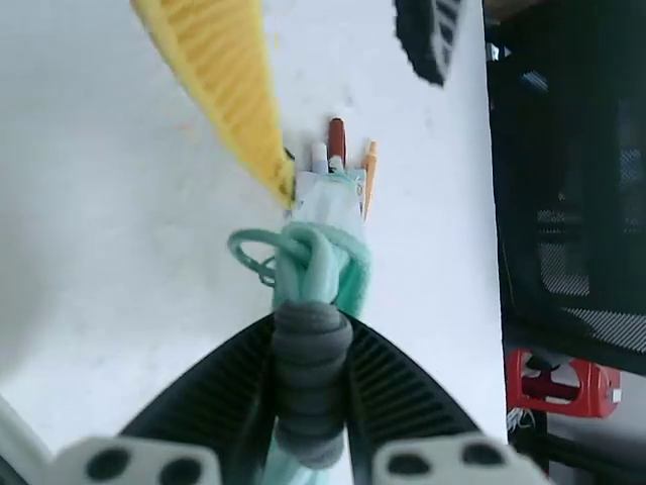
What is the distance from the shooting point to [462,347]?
1.580ft

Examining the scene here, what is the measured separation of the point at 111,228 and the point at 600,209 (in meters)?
0.55

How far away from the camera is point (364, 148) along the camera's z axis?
1.232 ft

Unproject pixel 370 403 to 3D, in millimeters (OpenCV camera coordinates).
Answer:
(8, 32, 91)

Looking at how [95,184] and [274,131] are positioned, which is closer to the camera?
[274,131]

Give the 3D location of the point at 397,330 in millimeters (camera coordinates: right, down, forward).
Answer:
(58, 79, 408)

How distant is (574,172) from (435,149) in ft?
0.84

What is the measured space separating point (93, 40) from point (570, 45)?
1.899ft

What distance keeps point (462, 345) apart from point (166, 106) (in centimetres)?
37.0

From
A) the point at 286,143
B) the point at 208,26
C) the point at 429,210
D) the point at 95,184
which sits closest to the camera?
the point at 208,26

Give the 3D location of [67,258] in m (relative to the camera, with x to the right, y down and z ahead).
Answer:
(-0.134, 0.008, 0.232)

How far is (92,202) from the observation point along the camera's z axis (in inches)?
9.40

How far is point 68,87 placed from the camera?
23.0cm

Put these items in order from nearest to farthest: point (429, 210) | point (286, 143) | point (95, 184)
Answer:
1. point (95, 184)
2. point (286, 143)
3. point (429, 210)

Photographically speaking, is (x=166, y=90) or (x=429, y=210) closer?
(x=166, y=90)

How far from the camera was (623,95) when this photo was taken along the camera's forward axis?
0.52 m

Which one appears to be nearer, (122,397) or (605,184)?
(122,397)

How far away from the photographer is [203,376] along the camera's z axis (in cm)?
9.8

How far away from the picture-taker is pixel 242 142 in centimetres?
10.8

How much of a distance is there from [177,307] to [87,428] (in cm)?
7.6

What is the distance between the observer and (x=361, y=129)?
37.2 cm

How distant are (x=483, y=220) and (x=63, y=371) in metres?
0.42

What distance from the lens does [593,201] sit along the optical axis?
0.57 m
